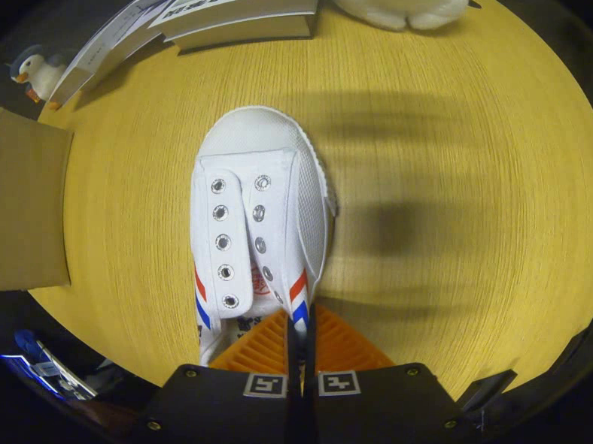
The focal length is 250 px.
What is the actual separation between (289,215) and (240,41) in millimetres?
231

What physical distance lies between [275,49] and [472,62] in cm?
19.8

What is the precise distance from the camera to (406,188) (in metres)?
0.16

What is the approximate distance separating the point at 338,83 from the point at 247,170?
12.2 cm

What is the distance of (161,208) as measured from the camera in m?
0.20

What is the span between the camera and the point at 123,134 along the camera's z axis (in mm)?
214

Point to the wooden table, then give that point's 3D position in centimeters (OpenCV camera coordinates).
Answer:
[453, 158], at (11.8, -5.4, 15.3)

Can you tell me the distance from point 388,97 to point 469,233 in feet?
0.45

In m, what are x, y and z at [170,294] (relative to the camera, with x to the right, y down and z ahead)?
(-0.113, 0.076, 0.193)

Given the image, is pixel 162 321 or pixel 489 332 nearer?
pixel 489 332

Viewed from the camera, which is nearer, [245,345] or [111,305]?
[245,345]

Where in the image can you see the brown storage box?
(22, 200)

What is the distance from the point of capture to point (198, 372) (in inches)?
2.65

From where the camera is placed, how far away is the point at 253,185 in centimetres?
12.8

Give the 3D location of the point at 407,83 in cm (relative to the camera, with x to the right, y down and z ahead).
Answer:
(9.1, -13.1, 15.9)

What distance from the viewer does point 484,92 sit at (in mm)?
143

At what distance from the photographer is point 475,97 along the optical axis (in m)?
0.14

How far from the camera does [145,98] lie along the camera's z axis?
211 millimetres

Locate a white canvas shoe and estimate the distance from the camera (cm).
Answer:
(257, 210), 12.7 cm

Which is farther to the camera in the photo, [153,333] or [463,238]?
[153,333]
